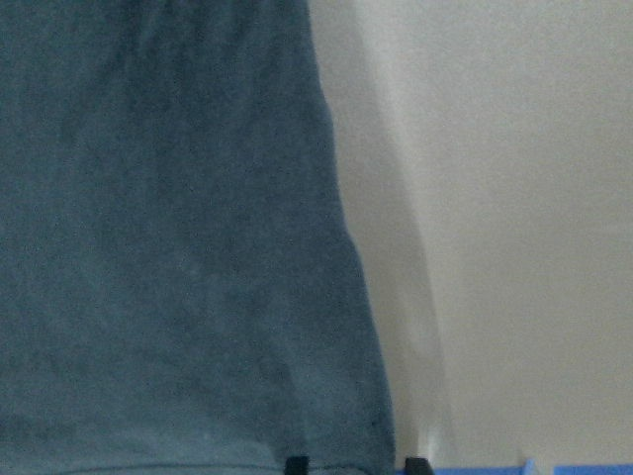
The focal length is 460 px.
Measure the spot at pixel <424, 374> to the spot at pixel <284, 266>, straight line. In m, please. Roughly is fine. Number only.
0.06

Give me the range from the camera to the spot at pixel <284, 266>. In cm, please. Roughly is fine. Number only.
15

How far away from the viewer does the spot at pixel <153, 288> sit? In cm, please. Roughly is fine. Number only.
16

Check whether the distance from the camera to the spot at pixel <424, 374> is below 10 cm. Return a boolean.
false

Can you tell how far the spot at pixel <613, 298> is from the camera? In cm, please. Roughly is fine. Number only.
14

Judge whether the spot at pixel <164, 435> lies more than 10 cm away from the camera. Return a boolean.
true

